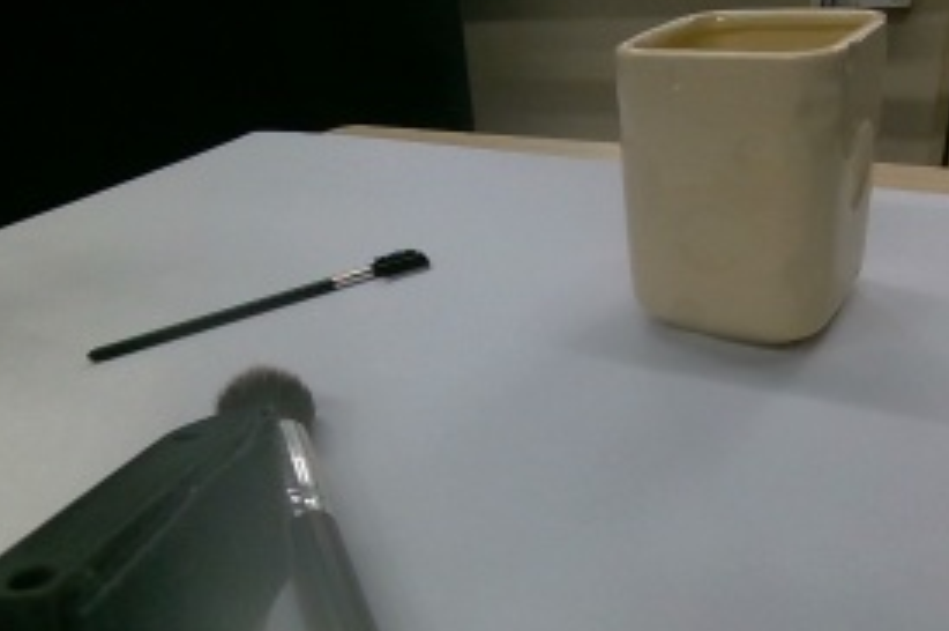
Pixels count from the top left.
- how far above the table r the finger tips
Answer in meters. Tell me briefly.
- The tips are 0.094 meters up.
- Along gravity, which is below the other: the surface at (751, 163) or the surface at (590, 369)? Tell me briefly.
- The surface at (590, 369) is lower.
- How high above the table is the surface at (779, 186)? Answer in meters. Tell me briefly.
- Its height is 0.068 meters.
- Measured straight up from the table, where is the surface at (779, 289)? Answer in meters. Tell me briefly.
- Its height is 0.029 meters.
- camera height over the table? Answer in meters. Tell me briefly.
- The camera is at 0.164 meters.
